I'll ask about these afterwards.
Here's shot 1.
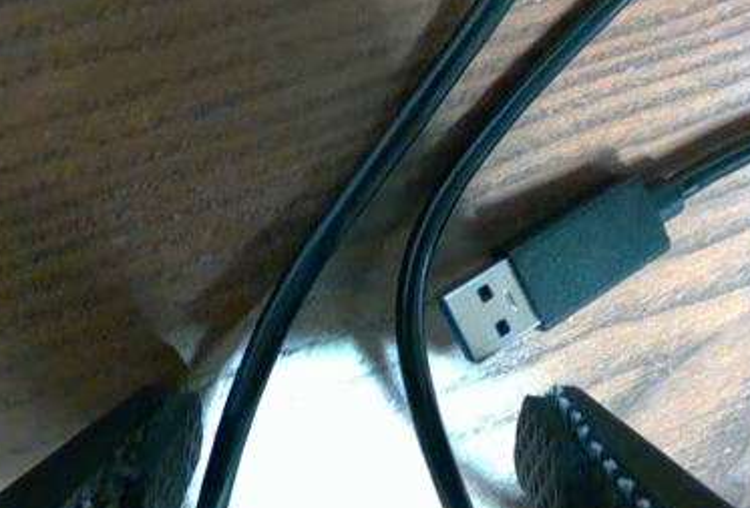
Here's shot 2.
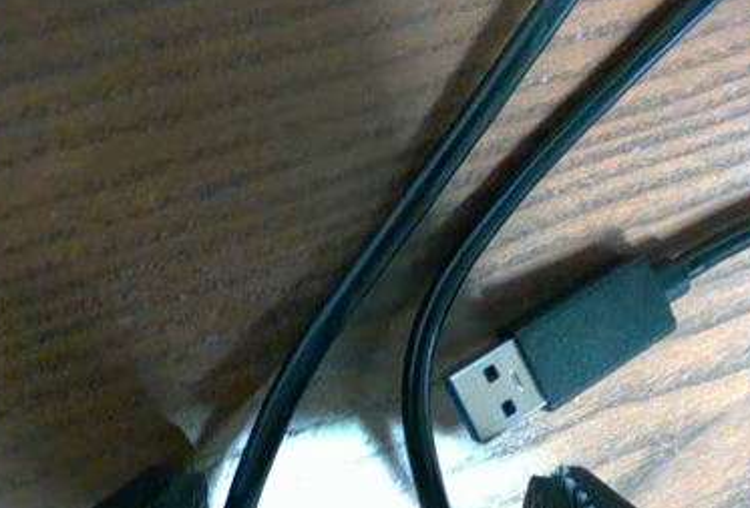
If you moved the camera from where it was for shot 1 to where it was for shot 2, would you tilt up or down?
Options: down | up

up

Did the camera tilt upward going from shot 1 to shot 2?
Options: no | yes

yes

